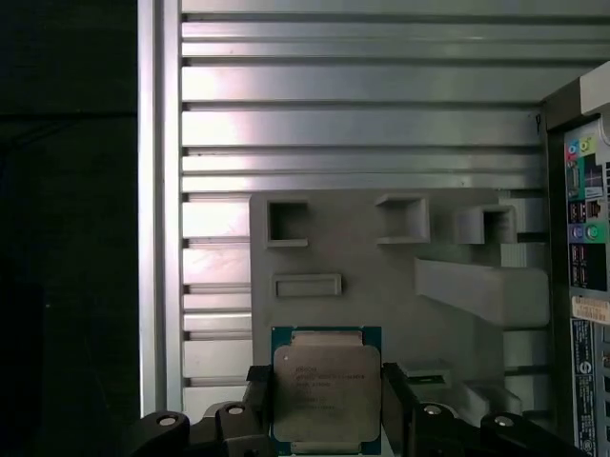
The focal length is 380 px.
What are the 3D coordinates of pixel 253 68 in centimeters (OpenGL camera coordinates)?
(-4.4, 14.6, -33.4)

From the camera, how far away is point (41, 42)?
1160mm

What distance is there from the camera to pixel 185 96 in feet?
1.086

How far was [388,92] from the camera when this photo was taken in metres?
0.337

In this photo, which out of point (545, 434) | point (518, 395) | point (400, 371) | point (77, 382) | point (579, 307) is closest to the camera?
point (545, 434)

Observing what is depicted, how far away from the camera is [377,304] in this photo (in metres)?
0.326

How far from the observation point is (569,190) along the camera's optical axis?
31.7cm

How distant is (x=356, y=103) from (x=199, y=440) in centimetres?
30.1

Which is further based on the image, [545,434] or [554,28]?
[554,28]

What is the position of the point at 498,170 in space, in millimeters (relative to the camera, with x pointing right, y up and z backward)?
(177, 56, -340)

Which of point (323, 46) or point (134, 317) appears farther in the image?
point (134, 317)

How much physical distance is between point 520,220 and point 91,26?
4.426 feet

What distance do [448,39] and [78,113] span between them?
3.823ft

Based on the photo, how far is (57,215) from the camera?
1152 mm

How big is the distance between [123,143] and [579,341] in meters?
1.215

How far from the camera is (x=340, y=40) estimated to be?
339 millimetres

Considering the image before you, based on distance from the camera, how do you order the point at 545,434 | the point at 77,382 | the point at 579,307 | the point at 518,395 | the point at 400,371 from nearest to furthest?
the point at 545,434 < the point at 400,371 < the point at 579,307 < the point at 518,395 < the point at 77,382

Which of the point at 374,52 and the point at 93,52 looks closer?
the point at 374,52

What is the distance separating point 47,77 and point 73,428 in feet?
3.544

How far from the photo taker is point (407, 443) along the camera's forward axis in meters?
0.110

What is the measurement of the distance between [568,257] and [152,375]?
37.0 centimetres

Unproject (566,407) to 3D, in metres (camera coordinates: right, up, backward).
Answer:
(0.227, -0.152, -0.322)

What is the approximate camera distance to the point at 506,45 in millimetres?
342
